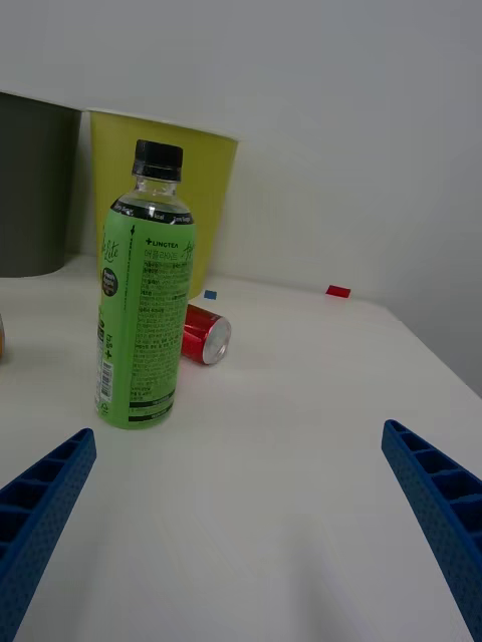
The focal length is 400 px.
**Would the green bottle at column 146, row 302 be more than 20 centimetres from the camera in this shot? Answer yes or no.**
Yes.

**In terms of distance from the camera, does the red can at column 207, row 333 exceed the light green bin at column 207, row 190? Answer yes or no.**
No.

**Tell me which of pixel column 331, row 518 and the gray bin at column 34, row 186 is more distant from the lens.**
The gray bin at column 34, row 186.

**Pixel column 382, row 376 is how far from the camera? Round it. Spell it out.**
Forty-seven centimetres.

**What's the distance to pixel column 212, row 404 from the camera position? Round it. Spell it out.**
Thirty-six centimetres.

**State how much farther from the camera pixel column 127, row 69 is than pixel column 99, row 590. Round it. Spell it out.**
Thirty-seven centimetres.

